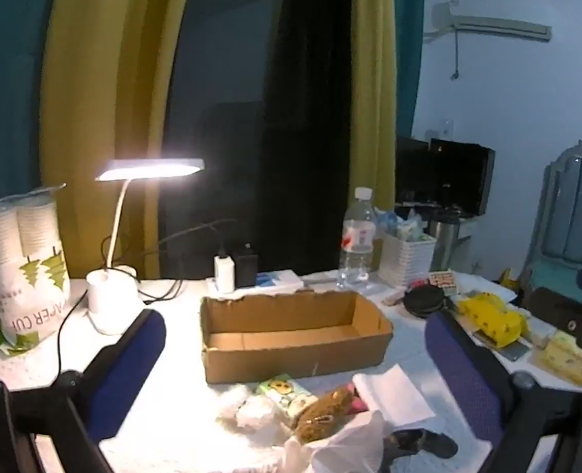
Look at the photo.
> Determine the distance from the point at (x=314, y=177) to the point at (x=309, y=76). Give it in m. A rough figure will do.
0.42 m
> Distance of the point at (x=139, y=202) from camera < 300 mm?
no
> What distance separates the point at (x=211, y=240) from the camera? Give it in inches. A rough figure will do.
40 in
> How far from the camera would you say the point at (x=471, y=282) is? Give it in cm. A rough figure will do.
62 cm
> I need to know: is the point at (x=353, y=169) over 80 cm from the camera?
yes
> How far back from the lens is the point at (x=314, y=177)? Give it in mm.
1262 mm
